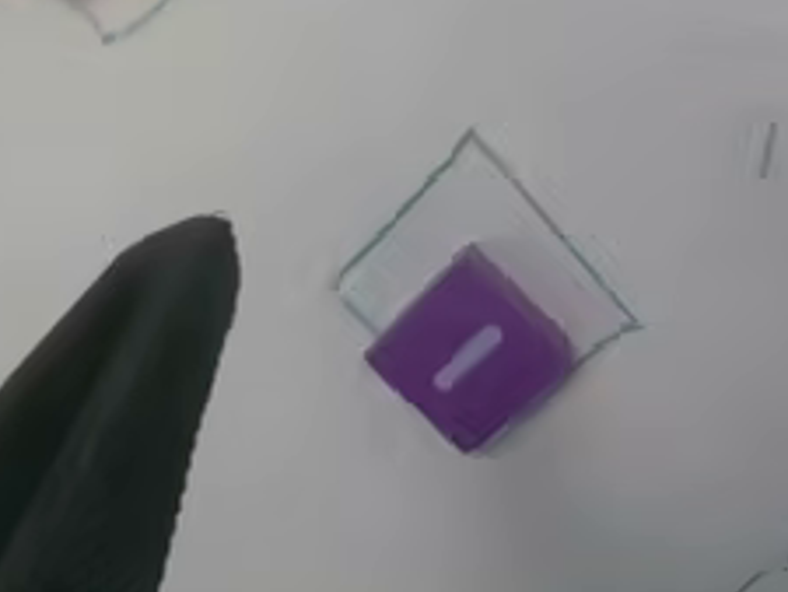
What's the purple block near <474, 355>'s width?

Approximately 3.1 centimeters.

